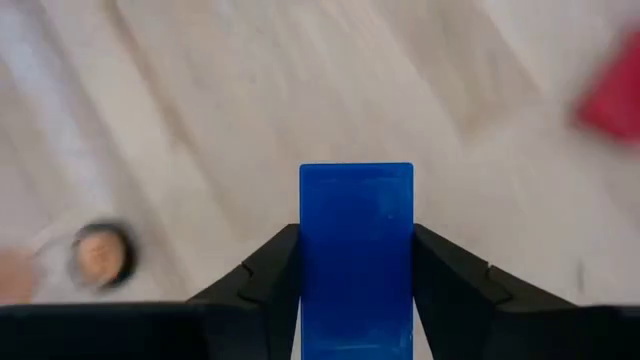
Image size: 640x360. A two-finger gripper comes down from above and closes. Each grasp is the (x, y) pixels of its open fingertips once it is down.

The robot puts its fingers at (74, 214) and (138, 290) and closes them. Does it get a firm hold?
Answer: No

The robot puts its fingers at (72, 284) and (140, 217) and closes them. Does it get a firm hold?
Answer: Yes

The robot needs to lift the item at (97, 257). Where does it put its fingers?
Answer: [[75, 277], [139, 229]]

